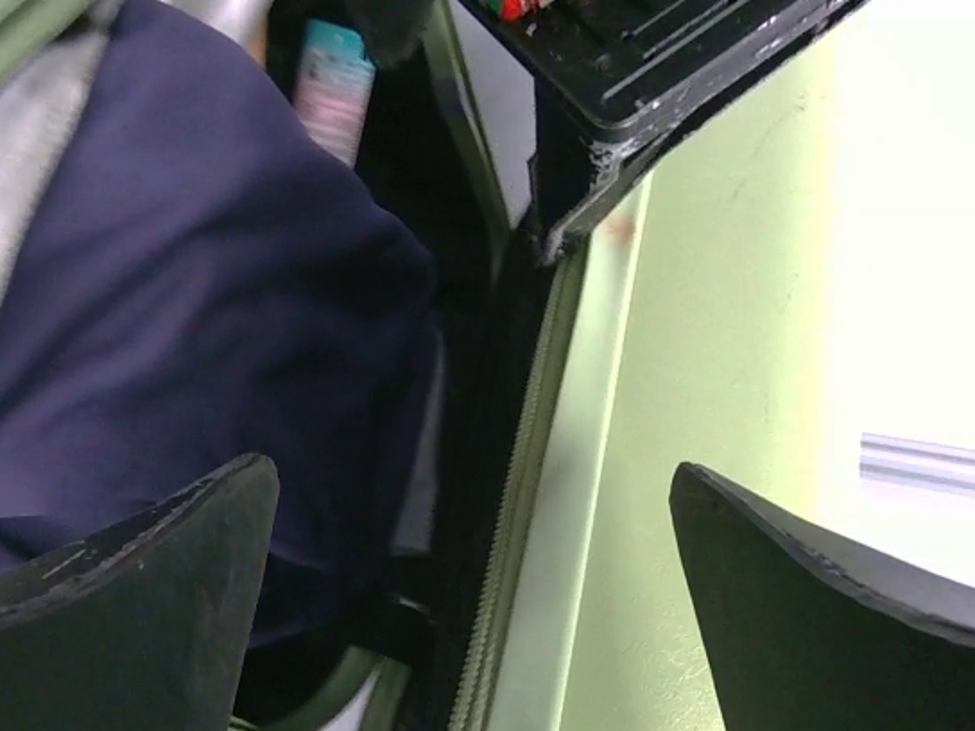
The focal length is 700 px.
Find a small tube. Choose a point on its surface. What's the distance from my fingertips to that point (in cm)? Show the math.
Where the fingertips would meet: pixel (470, 473), depth: about 14.9 cm
Small tube: pixel (332, 79), depth: about 43.6 cm
Ahead = object depth - fingertip depth = 43.6 - 14.9 = 28.7 cm
Right of the fingertips: about -8.9 cm
Down from the fingertips: about -20.8 cm
Distance = sqrt(ahead^2 + right^2 + down^2) = sqrt(28.7^2 + (-8.9)^2 + (-20.8)^2) = 36.5 cm
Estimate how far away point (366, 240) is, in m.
0.42
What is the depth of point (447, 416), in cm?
52.8
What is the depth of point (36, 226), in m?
0.24
